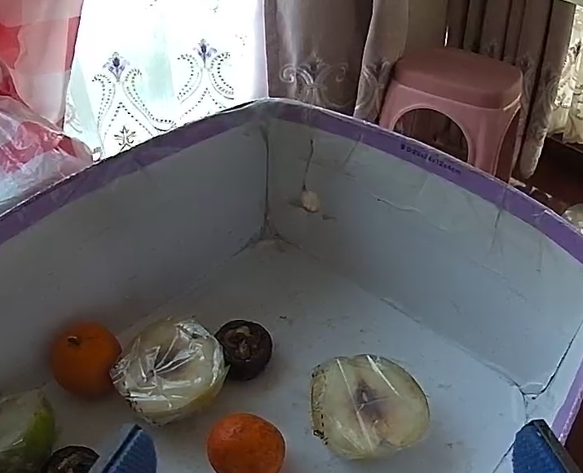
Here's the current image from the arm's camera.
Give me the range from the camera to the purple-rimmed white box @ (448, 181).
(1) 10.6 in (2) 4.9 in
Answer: 1
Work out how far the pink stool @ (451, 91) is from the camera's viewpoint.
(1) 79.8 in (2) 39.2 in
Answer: 2
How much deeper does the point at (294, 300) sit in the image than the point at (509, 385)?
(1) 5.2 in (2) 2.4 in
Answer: 2
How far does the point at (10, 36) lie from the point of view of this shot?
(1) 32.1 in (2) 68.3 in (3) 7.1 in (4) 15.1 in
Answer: 4
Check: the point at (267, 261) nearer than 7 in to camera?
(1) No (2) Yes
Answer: 1
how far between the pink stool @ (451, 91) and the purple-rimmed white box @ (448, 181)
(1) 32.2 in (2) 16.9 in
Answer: 1
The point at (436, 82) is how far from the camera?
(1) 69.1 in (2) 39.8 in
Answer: 2
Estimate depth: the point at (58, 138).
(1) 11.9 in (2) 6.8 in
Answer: 1
